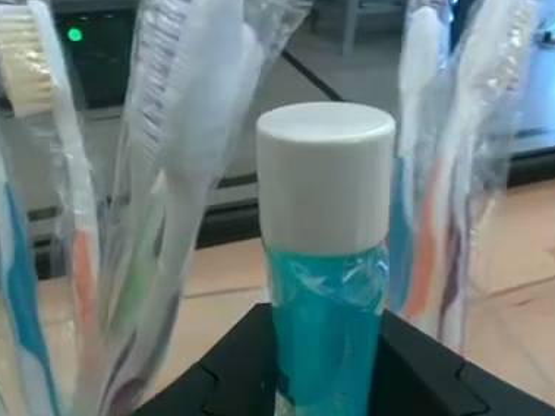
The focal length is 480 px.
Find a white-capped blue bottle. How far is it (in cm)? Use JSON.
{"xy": [322, 139], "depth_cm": 6.7}
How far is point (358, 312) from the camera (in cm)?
7.9
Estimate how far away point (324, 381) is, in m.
0.084
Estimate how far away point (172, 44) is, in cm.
11.3
